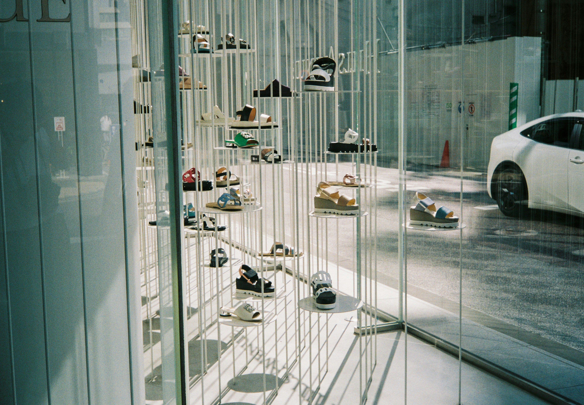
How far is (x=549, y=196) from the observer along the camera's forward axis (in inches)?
116

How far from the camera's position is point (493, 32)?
318 centimetres

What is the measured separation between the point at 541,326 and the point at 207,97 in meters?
3.36

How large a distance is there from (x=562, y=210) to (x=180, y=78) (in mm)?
2869

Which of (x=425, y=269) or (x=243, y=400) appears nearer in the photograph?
(x=243, y=400)

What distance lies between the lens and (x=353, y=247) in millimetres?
5438

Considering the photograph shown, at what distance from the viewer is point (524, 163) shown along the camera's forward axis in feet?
10.1

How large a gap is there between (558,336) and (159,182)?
2.58 metres

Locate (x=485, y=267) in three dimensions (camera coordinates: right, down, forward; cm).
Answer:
(133, 44, 343)

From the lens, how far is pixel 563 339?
299 cm

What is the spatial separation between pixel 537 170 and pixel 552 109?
41 centimetres

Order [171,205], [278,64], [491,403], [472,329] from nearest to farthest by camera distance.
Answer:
[171,205], [491,403], [472,329], [278,64]

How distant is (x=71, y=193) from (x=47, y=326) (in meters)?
0.46

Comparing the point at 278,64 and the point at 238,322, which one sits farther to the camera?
the point at 278,64

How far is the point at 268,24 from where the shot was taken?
751cm

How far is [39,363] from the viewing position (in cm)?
171

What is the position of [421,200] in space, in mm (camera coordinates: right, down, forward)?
(719, -13, 2771)

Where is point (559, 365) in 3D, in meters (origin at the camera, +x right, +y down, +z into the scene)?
(1.60, 0.97, 2.97)

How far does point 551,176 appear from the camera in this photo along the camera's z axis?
2.97 m

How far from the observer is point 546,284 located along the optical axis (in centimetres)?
307

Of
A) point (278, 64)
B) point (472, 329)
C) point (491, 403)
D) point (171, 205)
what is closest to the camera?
point (171, 205)

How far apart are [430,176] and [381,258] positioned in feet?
3.65

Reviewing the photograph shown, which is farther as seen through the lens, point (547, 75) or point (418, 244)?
point (418, 244)
